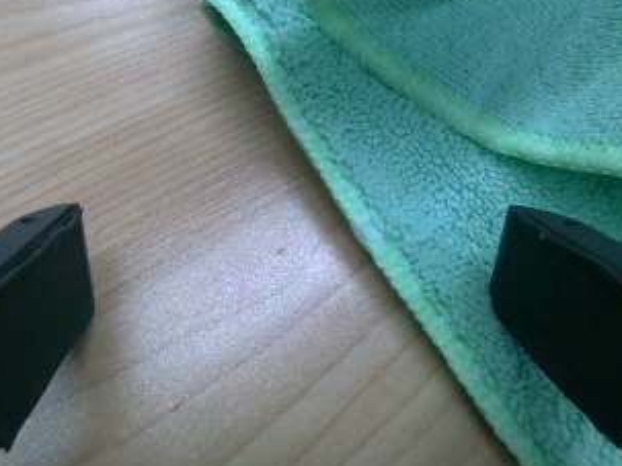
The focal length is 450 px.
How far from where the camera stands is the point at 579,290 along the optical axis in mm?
73

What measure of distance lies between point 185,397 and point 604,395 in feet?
0.234

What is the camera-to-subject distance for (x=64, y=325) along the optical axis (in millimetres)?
75

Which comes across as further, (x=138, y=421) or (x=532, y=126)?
(x=532, y=126)

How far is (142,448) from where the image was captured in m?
0.083

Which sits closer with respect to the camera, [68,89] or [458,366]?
[458,366]

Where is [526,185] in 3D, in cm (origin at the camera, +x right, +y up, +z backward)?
(4.8, 1.1, -10.5)

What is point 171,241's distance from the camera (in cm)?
10.1

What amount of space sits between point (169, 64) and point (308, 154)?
0.175 ft

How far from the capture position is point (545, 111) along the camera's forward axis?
0.351 ft

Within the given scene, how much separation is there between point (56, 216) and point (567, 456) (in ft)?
0.329

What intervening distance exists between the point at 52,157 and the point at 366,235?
0.080m

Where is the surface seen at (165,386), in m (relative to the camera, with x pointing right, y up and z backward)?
(-0.030, -0.032, -0.088)

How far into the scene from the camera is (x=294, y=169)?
11.3cm

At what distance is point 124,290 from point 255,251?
3.1cm

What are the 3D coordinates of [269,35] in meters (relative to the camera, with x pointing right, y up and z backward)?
(-0.010, 0.046, -0.103)

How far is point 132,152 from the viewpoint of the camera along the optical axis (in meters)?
0.109

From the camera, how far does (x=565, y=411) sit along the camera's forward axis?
3.38 inches

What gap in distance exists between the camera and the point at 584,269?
72mm

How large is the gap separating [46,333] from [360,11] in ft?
0.331

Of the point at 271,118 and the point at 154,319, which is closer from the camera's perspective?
the point at 154,319
